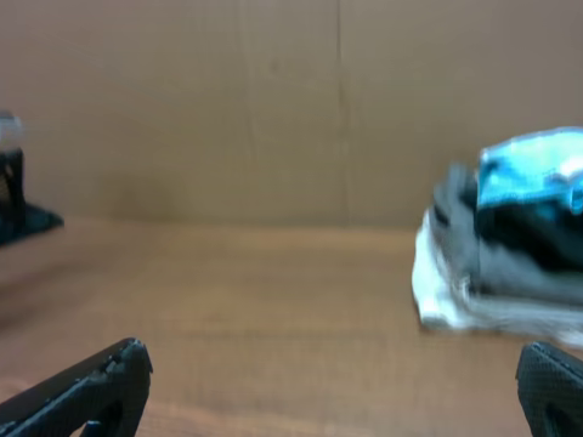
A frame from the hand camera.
Query: What is the distance that the fingertips are from the blue fabric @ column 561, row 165?
Result: Roughly 37.9 centimetres
